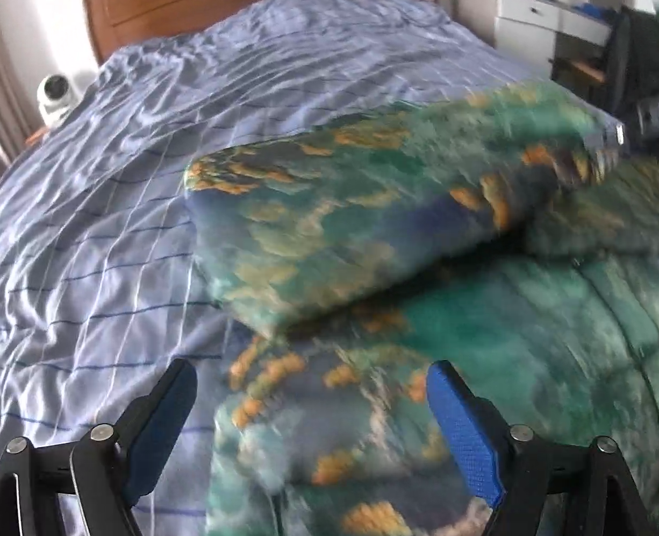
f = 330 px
Question: please estimate depth for pixel 143,391
Report lengths in m. Reply in plain English.
Answer: About 0.187 m.

Question: Range to the large green garment at 501,350? Report lengths in m. Reply in plain English. If it isn't there, say "absent".
Answer: 0.169 m from the camera.

Question: Point to the wrinkled light blue checked sheet, then give the depth in m. If it isn't there, say "absent".
Answer: 71,242, 0.299 m

